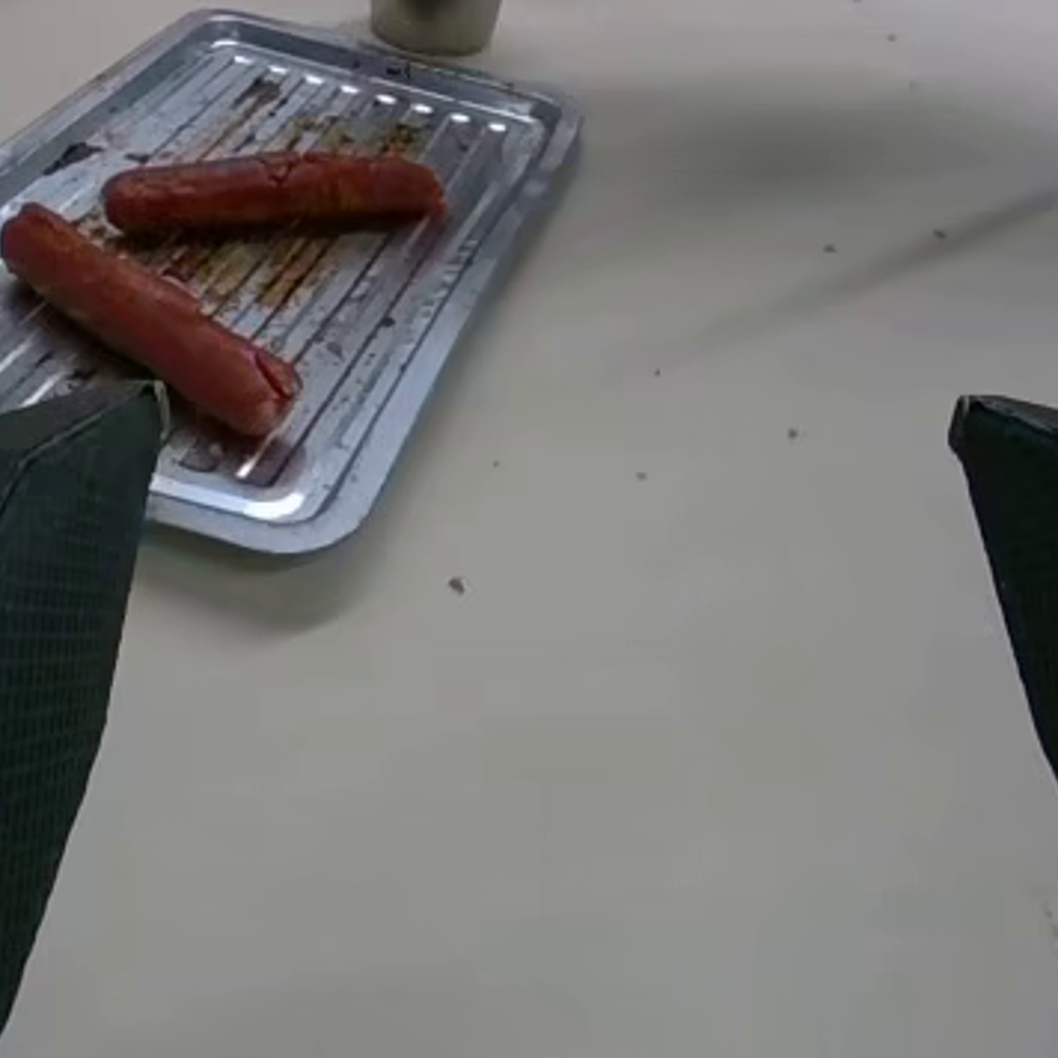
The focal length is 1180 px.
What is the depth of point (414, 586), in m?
0.22
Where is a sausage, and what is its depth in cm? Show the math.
Position in the image: (129, 307)
Opposite edges: (122, 352), (171, 281)
Apparent size = √((171 − 122)² + (352 − 281)²) = 86 px
Real size ≈ 1.8 cm
Distance = focal length × real size / apparent size = 1180 × 1.8 / 86 = 24.7 cm
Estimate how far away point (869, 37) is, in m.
0.51
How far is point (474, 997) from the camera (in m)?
0.17
